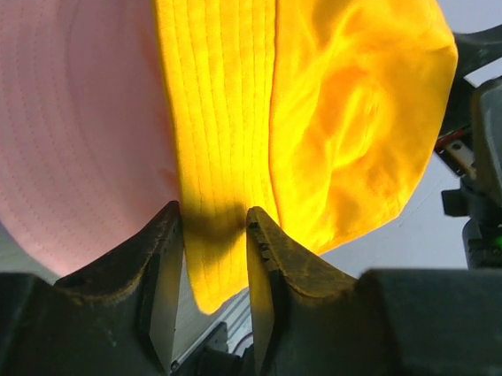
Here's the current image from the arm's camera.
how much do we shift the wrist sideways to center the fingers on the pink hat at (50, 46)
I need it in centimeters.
left 7 centimeters
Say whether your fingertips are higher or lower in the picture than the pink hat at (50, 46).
lower
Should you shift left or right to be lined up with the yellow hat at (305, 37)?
right
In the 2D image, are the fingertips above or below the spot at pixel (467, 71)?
below
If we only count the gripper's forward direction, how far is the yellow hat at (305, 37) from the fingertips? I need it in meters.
0.05 meters
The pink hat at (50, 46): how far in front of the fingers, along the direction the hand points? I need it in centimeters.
6 centimeters
